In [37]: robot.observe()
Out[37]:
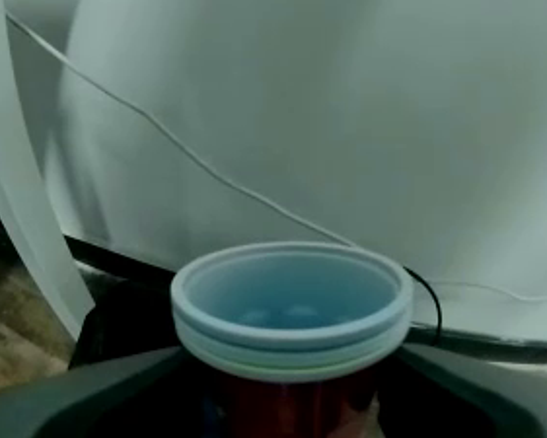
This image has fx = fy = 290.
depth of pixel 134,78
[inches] 14.2 inches
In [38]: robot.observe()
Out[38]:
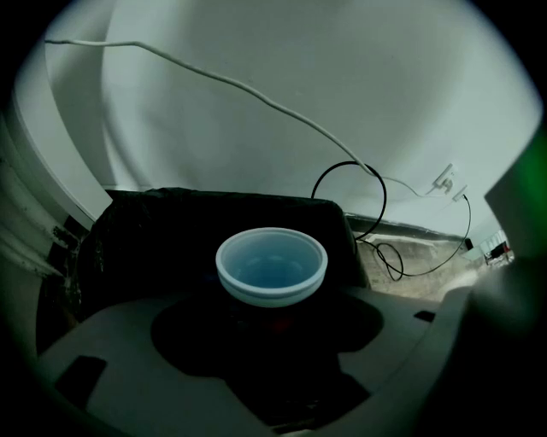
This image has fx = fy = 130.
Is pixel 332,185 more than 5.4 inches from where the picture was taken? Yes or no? yes
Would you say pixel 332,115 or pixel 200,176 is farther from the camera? pixel 200,176
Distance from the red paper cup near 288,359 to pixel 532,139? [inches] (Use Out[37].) 16.4 inches
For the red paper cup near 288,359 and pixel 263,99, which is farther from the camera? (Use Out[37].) pixel 263,99
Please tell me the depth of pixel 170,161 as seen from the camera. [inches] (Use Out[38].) 9.9 inches
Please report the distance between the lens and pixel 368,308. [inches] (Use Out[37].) 3.6 inches
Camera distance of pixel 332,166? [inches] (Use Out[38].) 10.4 inches
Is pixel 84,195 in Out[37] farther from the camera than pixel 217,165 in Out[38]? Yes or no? yes
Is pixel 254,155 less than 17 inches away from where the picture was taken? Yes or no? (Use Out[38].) yes
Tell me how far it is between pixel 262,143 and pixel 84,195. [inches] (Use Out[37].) 15.4 inches
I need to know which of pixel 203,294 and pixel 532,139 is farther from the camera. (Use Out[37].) pixel 532,139
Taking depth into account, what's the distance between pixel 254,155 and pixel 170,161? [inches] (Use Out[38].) 8.4 inches
